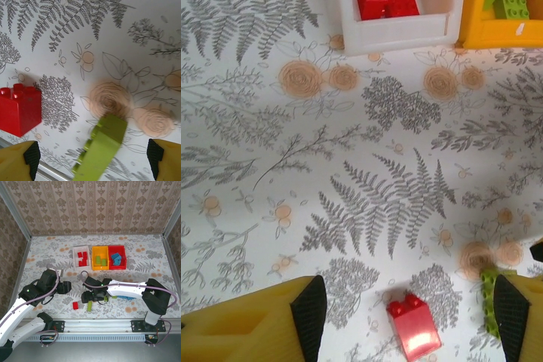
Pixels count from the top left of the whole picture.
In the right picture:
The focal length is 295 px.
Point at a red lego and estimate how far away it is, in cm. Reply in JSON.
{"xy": [414, 331], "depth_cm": 24.1}
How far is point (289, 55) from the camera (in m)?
0.29
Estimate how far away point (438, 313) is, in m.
0.28
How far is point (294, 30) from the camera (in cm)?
29.3
